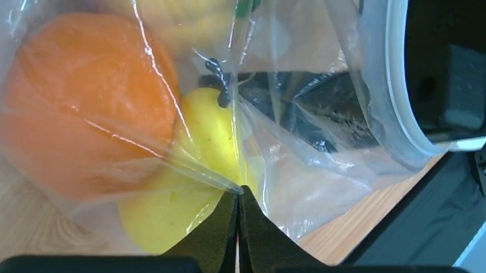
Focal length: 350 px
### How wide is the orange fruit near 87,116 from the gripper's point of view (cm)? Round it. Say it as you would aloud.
eight centimetres

